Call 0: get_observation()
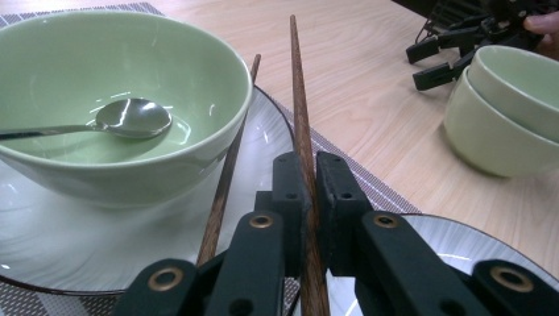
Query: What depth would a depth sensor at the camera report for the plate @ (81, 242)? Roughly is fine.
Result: approx. 15 cm
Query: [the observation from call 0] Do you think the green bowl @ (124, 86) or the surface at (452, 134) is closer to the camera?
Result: the green bowl @ (124, 86)
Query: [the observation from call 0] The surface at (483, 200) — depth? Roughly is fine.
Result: approx. 25 cm
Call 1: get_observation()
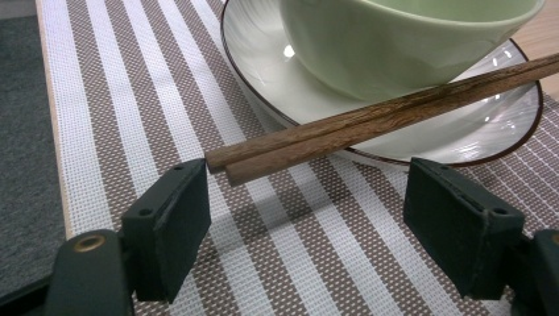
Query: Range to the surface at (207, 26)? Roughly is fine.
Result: approx. 20 cm
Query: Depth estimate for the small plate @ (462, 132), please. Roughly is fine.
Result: approx. 16 cm
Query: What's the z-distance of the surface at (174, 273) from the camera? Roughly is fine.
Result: approx. 7 cm
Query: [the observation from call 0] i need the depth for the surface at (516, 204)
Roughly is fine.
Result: approx. 26 cm
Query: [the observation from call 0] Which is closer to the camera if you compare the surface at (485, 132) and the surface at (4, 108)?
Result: the surface at (4, 108)
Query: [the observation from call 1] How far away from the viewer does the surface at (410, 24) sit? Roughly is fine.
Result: approx. 10 cm
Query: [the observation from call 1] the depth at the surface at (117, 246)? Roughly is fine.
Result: approx. 6 cm
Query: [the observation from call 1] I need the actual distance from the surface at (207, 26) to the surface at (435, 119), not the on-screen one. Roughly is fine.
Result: approx. 16 cm
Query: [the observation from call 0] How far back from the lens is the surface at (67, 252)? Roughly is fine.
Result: approx. 14 cm
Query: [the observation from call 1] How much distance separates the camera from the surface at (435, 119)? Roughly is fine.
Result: approx. 17 cm
